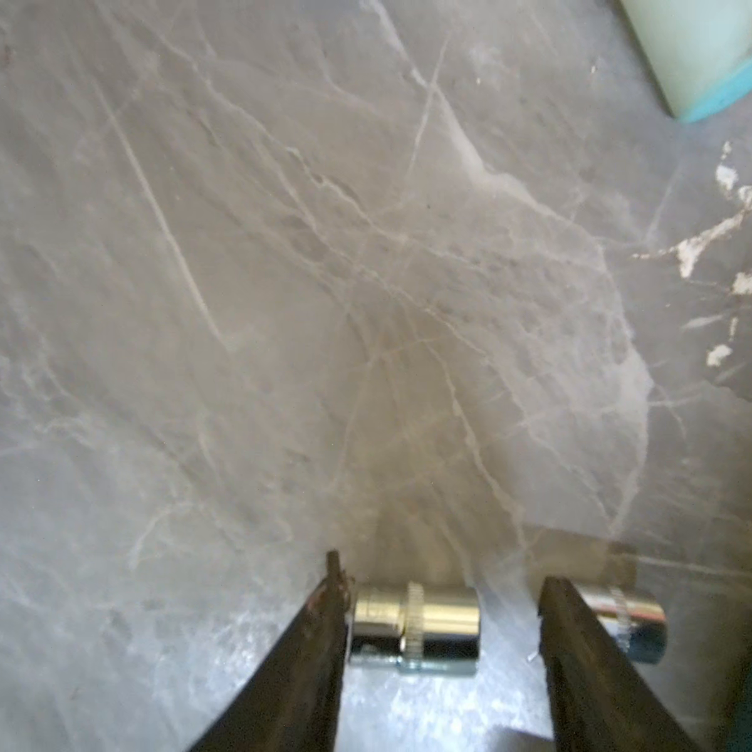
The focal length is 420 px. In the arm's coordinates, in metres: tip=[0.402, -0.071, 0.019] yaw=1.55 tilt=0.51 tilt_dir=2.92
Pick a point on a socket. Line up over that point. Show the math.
Socket: pixel (416, 627)
Going straight down, the gripper lands at: (434, 586)
Gap right in the image ≈ -0.005 m
Gap up in the image ≈ -0.006 m
Image right, in the arm's axes = (cos(yaw), sin(yaw)) = (cos(1.55), sin(1.55)) = (0.021, 1.000)
Image up, in the arm's axes = (-sin(yaw), cos(yaw)) = (-1.000, 0.021)
Move = gap right × image right + gap up × image up = -0.005 × (0.021, 1.000) + (-0.006) × (-1.000, 0.021) = (0.006, -0.005) m
New position = tip + move = (0.402, -0.071) + (0.006, -0.005) = (0.408, -0.076) m
Distance to move = √(0.006² + (-0.005)²) = 0.008 m
Lined up already (within 0.02 m)? 0.008 < 0.02, so yes
